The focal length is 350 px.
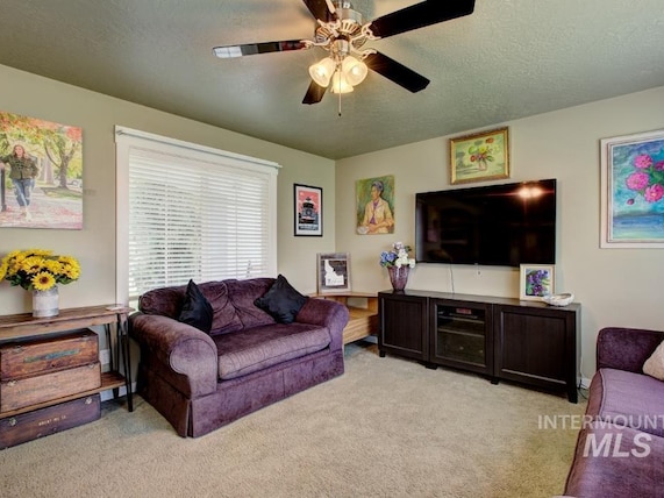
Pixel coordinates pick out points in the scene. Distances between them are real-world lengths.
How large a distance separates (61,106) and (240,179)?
1.60m

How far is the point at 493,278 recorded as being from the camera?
11.6 ft

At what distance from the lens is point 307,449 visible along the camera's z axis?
2.11m

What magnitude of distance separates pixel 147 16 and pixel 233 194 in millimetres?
2001

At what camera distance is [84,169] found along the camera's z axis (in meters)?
2.73

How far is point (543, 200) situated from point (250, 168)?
2.96 metres

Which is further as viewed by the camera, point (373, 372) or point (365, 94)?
point (373, 372)

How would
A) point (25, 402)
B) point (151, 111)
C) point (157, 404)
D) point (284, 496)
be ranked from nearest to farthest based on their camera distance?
point (284, 496)
point (25, 402)
point (157, 404)
point (151, 111)

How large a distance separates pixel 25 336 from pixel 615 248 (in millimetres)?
4498

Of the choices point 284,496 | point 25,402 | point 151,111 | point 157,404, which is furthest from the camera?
point 151,111

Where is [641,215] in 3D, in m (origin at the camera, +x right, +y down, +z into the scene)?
(2.47, -0.26, 2.75)

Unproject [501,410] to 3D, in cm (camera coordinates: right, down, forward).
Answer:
(128, 121, 260)

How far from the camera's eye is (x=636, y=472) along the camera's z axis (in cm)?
117

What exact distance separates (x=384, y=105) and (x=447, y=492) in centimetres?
278

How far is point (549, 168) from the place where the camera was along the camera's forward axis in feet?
10.5

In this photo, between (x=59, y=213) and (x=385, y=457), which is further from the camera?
(x=59, y=213)

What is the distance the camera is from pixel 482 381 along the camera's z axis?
10.4ft

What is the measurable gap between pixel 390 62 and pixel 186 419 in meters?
2.46

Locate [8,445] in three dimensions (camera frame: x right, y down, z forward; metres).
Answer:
(-1.98, 1.20, 2.13)

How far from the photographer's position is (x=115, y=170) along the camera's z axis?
2889 mm

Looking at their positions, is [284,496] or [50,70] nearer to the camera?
[284,496]

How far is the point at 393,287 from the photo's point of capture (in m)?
3.98

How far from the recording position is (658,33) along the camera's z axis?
1988 mm
